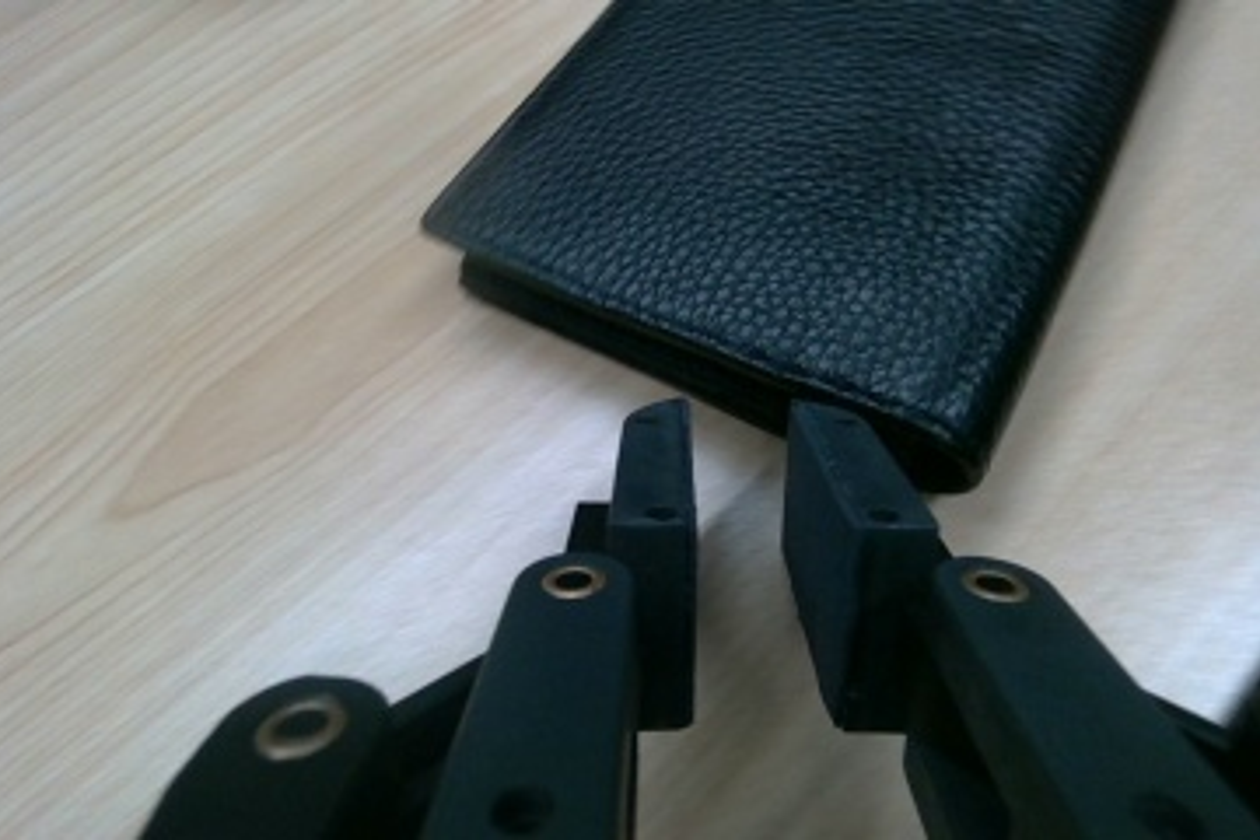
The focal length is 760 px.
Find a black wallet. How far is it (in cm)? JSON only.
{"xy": [775, 201], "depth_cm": 12.8}
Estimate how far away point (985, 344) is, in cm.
11.1
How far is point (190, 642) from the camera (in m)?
0.118
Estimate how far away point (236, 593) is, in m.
0.120
